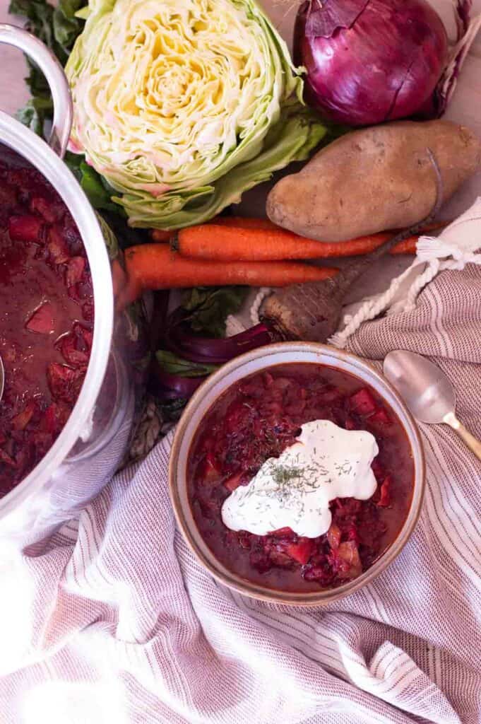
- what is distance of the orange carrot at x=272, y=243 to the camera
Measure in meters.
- The orange carrot at x=272, y=243 sits about 0.693m away.
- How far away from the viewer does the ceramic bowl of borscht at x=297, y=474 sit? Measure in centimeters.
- Around 59.7cm.
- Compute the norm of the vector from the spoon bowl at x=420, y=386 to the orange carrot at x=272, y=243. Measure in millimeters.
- I'd say 127mm.
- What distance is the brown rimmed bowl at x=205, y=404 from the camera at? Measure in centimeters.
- The brown rimmed bowl at x=205, y=404 sits about 61.9cm away.
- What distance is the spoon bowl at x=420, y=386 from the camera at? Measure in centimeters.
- Depth: 64.9cm.
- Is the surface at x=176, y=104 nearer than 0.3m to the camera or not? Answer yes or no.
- no
